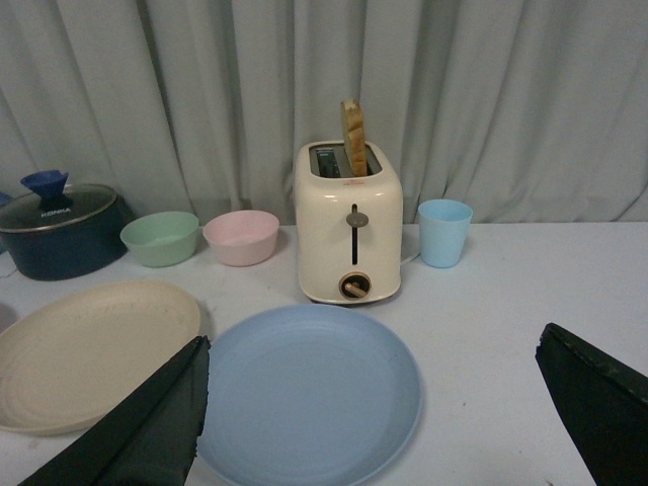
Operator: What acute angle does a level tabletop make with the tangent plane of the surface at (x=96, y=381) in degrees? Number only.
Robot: 1
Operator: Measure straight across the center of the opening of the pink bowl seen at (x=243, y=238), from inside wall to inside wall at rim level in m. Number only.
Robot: 0.100
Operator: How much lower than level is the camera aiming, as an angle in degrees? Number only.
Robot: 30
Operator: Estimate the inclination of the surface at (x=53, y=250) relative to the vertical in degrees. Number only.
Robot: 5
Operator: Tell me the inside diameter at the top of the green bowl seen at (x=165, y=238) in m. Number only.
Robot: 0.100
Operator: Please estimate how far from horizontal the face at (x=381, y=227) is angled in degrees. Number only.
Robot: 85
